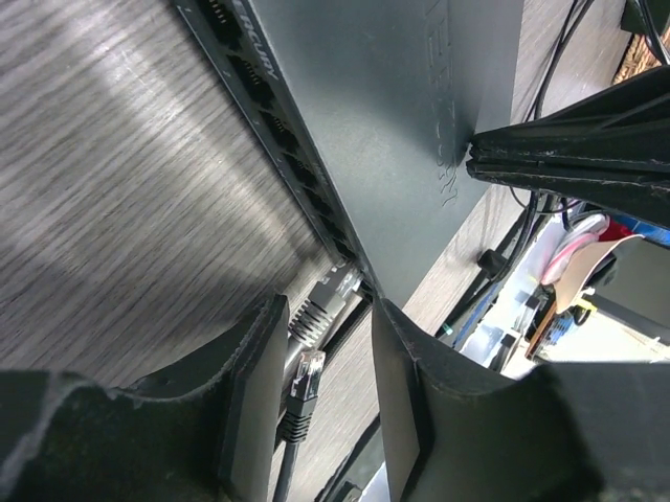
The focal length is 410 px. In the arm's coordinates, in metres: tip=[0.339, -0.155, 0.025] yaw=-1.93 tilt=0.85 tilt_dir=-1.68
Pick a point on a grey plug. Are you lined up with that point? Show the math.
Grey plug: pixel (322, 300)
Spot straight below the gripper: (326, 303)
Error right in the picture ~ -0.004 m
Error up in the picture ~ 0.005 m
Picture right, in the arm's axes = (cos(yaw), sin(yaw)) = (cos(-1.93), sin(-1.93)) = (-0.352, -0.936)
Picture up, in the arm's axes = (-sin(yaw), cos(yaw)) = (0.936, -0.352)
Move = error right * picture right + error up * picture up = -0.004 * (-0.352, -0.936) + 0.005 * (0.936, -0.352) = (0.006, 0.002) m
Goal = tip + move = (0.339, -0.155) + (0.006, 0.002) = (0.345, -0.153) m
Distance to move = sqrt(0.006**2 + 0.002**2) = 0.006 m
Lined up (within 0.02 m)? 0.006 < 0.02, so yes
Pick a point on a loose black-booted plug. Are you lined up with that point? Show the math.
Loose black-booted plug: pixel (303, 385)
Spot straight below the gripper: (326, 303)
Error right in the picture ~ -0.006 m
Error up in the picture ~ -0.056 m
Picture right, in the arm's axes = (cos(yaw), sin(yaw)) = (cos(-1.93), sin(-1.93)) = (-0.352, -0.936)
Picture up, in the arm's axes = (-sin(yaw), cos(yaw)) = (0.936, -0.352)
Move = error right * picture right + error up * picture up = -0.006 * (-0.352, -0.936) + (-0.056) * (0.936, -0.352) = (-0.050, 0.025) m
Goal = tip + move = (0.339, -0.155) + (-0.050, 0.025) = (0.289, -0.130) m
Distance to move = sqrt((-0.050)**2 + 0.025**2) = 0.056 m
Lined up (within 0.02 m)? 0.056 >= 0.02, so no
